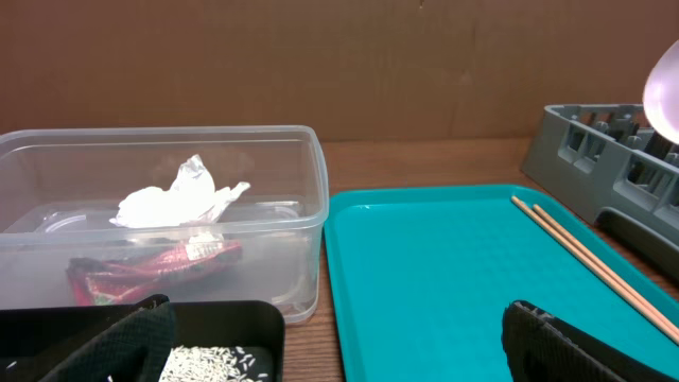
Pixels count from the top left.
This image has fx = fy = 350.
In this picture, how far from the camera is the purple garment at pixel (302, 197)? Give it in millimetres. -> can't see any purple garment
I want to know how far the teal tray at pixel (456, 277) is from the camera. Give it in millimetres. -> 343
Find the chopsticks and give the pixel. -> (594, 264)
